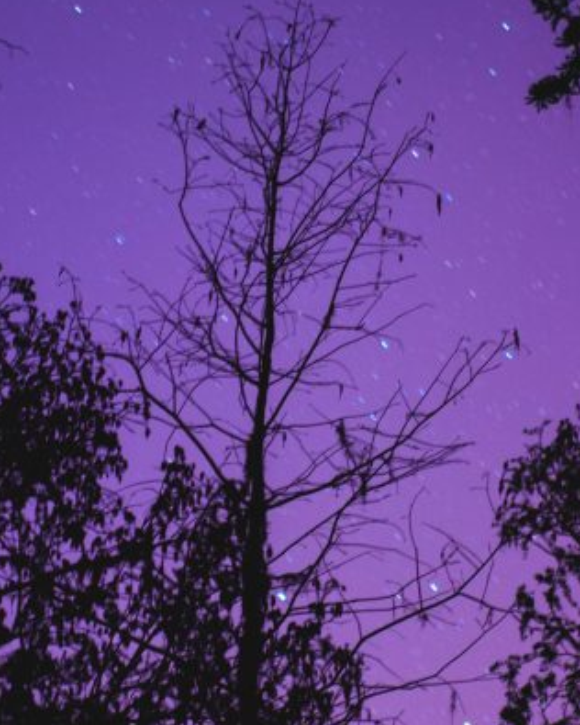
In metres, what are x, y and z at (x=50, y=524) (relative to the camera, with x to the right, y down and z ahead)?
(-2.05, 1.35, 9.06)

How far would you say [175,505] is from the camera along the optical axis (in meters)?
7.39

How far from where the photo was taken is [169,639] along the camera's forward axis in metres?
7.11

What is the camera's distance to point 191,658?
6.94 m

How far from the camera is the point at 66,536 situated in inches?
351

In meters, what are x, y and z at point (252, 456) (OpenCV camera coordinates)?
(-0.25, 0.59, 6.89)

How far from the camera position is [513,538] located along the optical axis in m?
13.6

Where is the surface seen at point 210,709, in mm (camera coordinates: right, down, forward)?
(-480, 2058, 6458)

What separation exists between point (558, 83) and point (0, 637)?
6.13 metres

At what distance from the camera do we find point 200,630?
702 cm

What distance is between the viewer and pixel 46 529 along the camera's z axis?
29.7ft

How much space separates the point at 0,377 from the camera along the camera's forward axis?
9452mm

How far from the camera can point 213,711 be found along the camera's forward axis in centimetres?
642
